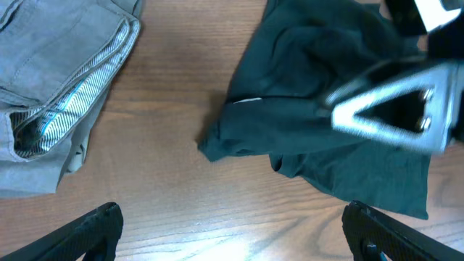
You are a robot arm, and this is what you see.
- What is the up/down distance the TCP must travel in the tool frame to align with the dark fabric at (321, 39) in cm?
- Up: 3.7 cm.
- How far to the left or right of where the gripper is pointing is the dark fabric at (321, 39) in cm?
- Right: 14.6 cm.
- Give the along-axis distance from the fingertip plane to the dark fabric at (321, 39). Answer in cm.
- Around 35.0 cm.
